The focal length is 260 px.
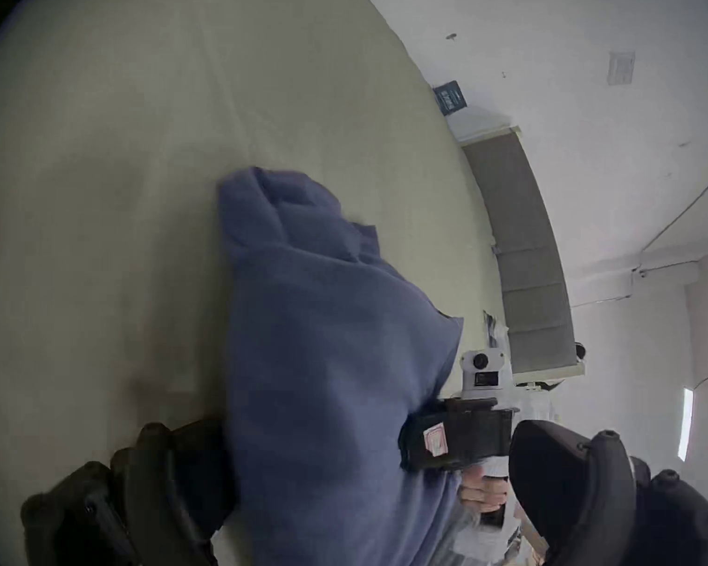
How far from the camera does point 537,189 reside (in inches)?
36.17

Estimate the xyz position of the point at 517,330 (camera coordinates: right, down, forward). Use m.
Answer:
(0.618, 0.177, 0.861)

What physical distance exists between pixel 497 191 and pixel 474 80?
1.699 ft

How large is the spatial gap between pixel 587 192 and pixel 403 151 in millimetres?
2216

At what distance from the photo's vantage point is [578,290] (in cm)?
315.1

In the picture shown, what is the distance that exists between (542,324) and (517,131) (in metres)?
0.96

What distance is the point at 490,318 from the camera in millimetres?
713

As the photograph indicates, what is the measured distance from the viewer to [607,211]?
5.565 ft

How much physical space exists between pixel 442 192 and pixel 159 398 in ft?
1.68

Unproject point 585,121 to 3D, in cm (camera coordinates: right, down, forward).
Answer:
(121.1, -93.1, 88.0)

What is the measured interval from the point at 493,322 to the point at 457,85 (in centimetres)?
100.4

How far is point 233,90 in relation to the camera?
4.30 inches

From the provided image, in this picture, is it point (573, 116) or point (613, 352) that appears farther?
point (613, 352)

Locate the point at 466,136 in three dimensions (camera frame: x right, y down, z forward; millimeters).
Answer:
(569, -793, 1182)

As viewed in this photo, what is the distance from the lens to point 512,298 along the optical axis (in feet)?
2.94

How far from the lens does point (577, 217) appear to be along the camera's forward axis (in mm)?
1882

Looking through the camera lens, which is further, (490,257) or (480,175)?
(480,175)

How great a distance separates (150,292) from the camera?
0.07m

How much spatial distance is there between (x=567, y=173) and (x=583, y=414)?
335.6cm

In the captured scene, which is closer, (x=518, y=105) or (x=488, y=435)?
(x=488, y=435)

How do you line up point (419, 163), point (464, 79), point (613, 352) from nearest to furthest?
point (419, 163)
point (464, 79)
point (613, 352)

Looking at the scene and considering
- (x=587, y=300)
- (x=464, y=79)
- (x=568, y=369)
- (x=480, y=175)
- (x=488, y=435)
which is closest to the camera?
(x=488, y=435)

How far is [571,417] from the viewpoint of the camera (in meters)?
2.52
